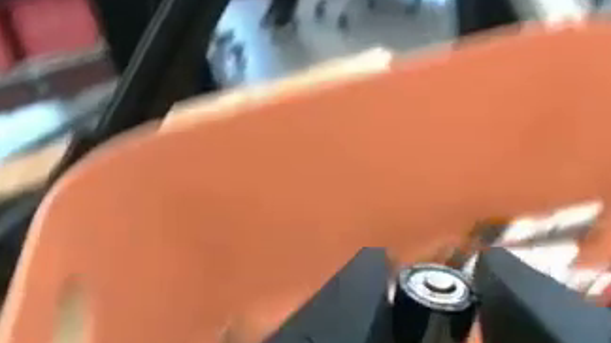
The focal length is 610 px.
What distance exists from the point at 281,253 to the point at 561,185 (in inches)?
4.23

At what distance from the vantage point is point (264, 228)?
0.216m

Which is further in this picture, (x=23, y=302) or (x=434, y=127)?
(x=434, y=127)

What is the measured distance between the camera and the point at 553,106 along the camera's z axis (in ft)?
0.699

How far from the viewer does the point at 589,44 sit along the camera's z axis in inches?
8.01

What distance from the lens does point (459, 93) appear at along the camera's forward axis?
21.0cm

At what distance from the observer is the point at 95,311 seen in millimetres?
173

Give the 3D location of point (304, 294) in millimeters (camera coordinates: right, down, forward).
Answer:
(0, 45, 226)

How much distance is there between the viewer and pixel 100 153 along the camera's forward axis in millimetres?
192

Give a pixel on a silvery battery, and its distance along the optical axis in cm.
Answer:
(427,332), 8.8 cm

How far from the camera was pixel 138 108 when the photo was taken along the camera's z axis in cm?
25.9

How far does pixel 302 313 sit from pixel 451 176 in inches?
6.03

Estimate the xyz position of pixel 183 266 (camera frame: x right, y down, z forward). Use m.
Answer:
(-0.040, 0.032, 0.210)

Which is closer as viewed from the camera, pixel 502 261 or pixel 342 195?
pixel 502 261

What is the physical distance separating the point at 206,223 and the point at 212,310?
1.23 inches

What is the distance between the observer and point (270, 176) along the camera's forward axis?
21.0 centimetres

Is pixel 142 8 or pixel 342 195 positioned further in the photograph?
pixel 142 8
